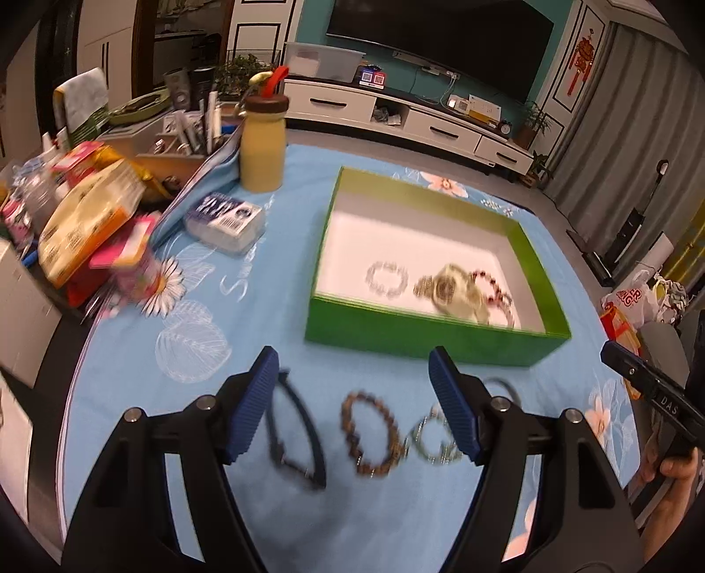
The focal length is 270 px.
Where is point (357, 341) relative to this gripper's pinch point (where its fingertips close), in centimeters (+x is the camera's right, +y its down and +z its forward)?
(0.4, 1.8, 9.7)

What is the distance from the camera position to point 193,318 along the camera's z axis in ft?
0.729

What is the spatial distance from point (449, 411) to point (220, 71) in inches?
80.24

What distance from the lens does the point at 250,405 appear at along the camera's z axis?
8.3 centimetres

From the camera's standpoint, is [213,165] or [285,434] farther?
[213,165]

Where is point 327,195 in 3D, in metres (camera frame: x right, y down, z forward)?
(-0.037, -0.126, 0.394)

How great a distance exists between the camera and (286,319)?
248mm

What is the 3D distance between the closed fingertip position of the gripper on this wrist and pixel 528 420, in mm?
88

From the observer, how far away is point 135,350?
7.21 inches

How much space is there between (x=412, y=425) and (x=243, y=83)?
1.994m

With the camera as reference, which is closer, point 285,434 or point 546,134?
point 285,434

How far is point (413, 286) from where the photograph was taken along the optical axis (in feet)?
1.019

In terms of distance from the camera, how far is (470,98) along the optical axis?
5.433 feet

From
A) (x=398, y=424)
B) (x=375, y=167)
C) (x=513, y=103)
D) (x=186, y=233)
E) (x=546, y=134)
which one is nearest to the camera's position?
(x=398, y=424)

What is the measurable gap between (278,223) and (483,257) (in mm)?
303

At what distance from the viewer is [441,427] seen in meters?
0.209

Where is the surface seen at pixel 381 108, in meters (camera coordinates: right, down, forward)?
(0.200, -1.177, 1.595)

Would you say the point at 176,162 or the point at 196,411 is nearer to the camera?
the point at 196,411

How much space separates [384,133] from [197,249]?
1794mm

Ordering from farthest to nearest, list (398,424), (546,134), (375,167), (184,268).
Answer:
(546,134), (375,167), (184,268), (398,424)

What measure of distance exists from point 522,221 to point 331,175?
442 mm

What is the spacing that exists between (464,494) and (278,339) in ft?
0.735

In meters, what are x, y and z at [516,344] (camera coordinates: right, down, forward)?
(0.157, 0.062, 0.220)

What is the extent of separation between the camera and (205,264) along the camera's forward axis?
0.263m

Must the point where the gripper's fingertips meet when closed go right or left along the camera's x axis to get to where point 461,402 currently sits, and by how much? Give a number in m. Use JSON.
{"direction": "right", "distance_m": 0.037}

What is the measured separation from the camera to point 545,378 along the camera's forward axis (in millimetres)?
264

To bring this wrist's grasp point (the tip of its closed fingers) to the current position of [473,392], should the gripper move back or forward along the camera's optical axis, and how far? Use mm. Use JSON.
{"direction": "back", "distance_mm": 49}
